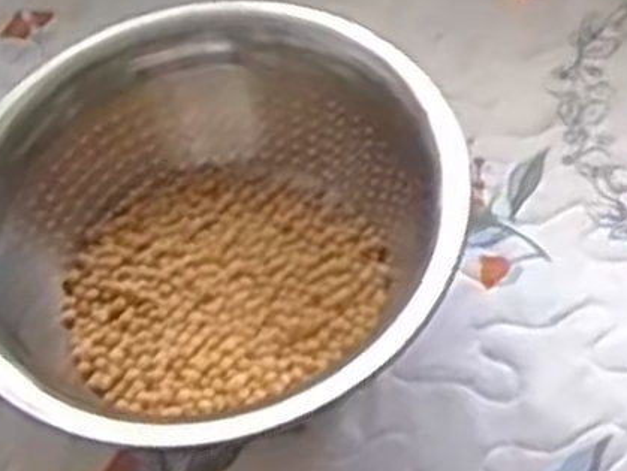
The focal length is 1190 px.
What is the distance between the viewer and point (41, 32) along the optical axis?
80.6 cm

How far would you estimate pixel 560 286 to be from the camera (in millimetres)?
628

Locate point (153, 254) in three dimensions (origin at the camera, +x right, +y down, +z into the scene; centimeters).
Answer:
(-8.8, 1.1, 65.2)

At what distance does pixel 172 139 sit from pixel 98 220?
0.206 ft

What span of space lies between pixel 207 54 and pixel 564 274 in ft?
0.737

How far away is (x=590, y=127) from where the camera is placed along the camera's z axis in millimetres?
693

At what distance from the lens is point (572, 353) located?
60.2cm

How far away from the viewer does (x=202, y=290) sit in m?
0.630

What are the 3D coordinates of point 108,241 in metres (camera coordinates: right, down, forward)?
(-0.115, 0.003, 0.667)

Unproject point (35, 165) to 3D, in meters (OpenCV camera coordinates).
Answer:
(-0.152, -0.038, 0.649)

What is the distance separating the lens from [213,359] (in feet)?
1.997

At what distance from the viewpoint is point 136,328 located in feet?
2.052

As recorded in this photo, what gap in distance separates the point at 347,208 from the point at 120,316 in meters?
0.140

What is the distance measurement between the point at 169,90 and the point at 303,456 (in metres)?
0.217

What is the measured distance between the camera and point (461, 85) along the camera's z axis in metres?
0.725

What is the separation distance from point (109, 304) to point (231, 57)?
0.486ft

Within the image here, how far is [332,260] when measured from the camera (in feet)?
2.106
